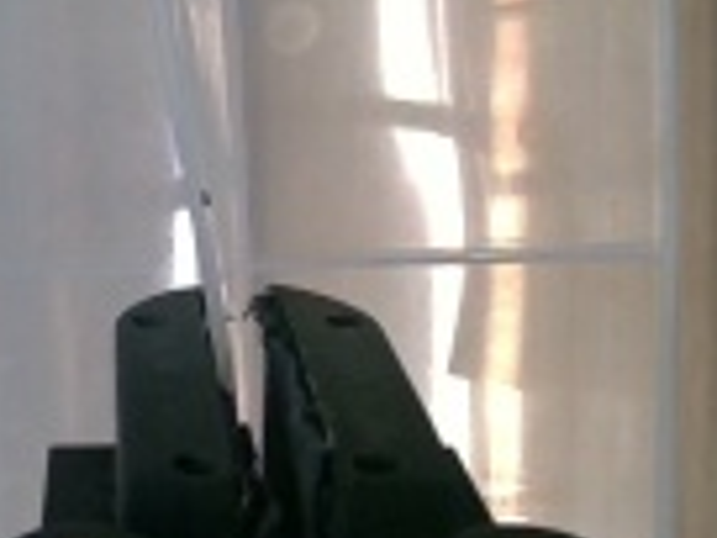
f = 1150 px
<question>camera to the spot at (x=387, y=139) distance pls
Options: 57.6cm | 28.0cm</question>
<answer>28.0cm</answer>
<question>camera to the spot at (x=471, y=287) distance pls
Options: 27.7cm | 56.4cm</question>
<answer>27.7cm</answer>
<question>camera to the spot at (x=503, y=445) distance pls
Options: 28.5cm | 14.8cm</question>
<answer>28.5cm</answer>
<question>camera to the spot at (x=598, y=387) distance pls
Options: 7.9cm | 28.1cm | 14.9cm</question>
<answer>28.1cm</answer>
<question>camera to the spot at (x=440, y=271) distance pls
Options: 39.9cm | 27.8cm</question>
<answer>27.8cm</answer>
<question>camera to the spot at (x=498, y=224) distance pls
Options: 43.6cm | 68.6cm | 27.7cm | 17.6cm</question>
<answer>27.7cm</answer>
